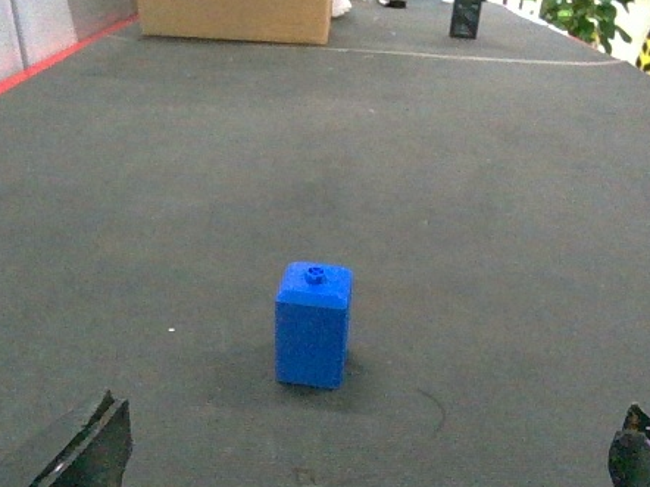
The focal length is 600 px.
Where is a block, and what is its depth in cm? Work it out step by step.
Position in the image: (315, 325)
Opposite edges: (307, 386), (315, 264)
Span in pixels = √((315 − 307)² + (386 − 264)²) = 122 px
True span ≈ 8.4 cm
Distance from the camera = focal length × true span ÷ span in pixels = 600 × 8.4 ÷ 122 = 41.3 cm
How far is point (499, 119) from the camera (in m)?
0.98
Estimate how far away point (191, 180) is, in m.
0.70
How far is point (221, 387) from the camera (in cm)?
39.9
